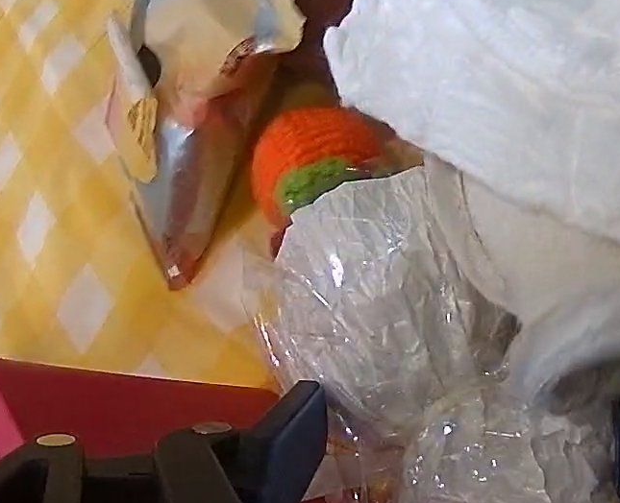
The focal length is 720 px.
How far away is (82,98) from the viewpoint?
1.035 ft

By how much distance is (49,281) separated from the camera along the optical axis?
30.3cm

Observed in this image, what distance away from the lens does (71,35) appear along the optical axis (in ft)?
1.09

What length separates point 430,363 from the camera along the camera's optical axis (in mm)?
136

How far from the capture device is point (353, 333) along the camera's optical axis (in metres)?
0.14

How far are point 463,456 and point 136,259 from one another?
18.2cm

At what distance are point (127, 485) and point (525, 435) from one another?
70 millimetres

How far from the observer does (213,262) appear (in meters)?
0.26

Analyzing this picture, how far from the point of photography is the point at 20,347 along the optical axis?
1.006 feet

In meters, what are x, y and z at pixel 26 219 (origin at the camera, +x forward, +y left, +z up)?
(0.321, 0.134, 0.014)

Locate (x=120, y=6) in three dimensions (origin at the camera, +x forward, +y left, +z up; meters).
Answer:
(0.318, 0.093, 0.112)

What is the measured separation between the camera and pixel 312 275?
0.500 feet

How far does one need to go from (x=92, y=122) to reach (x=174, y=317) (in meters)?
0.10
